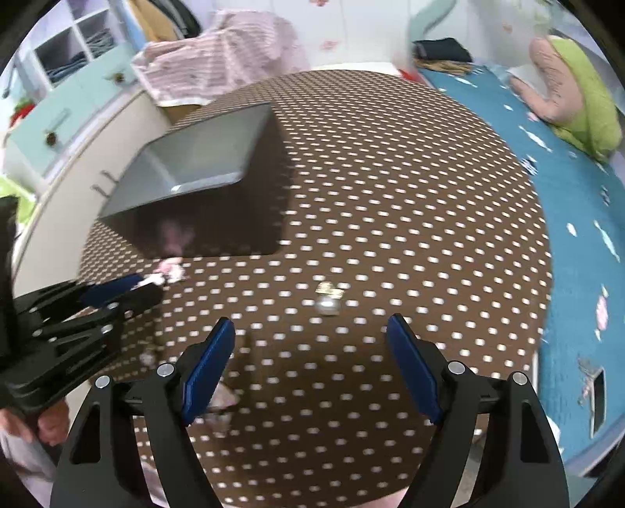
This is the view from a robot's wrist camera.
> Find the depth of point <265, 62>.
About 79.3 cm
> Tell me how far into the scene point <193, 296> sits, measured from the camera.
About 16.7 cm
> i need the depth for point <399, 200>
About 16.9 cm
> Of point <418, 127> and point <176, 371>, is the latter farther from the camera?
Nope
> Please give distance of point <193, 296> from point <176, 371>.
About 10.8 cm
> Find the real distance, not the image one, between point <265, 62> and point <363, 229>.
About 108.5 cm
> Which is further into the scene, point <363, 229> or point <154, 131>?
Point <154, 131>
